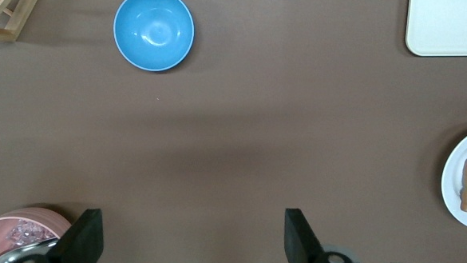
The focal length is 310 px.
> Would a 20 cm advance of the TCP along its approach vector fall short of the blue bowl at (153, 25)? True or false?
True
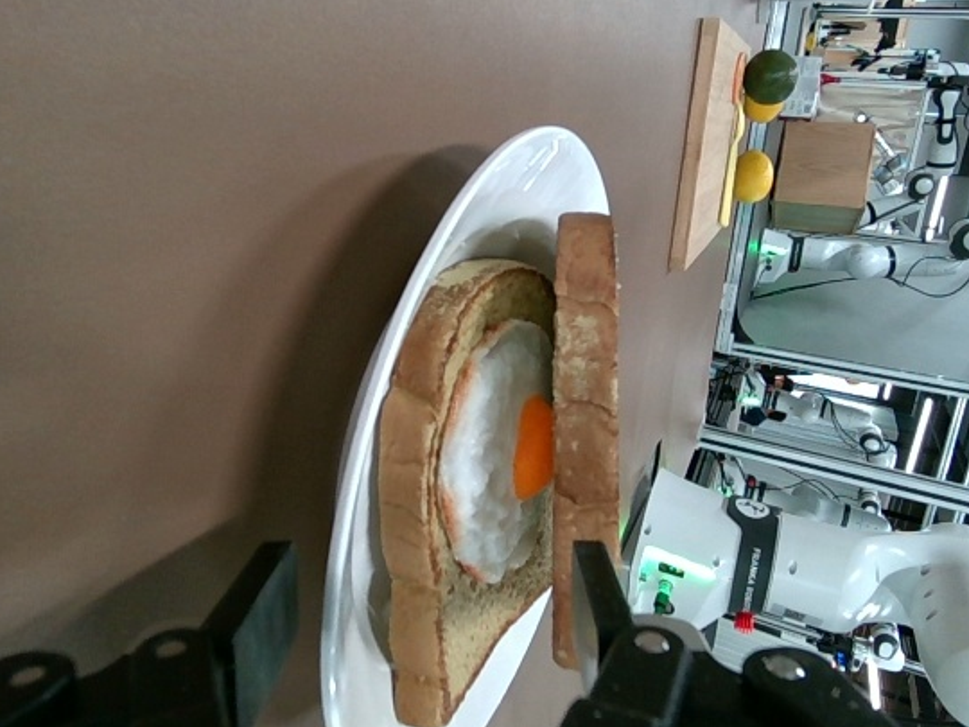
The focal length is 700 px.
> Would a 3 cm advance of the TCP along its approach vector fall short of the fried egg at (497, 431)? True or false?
True
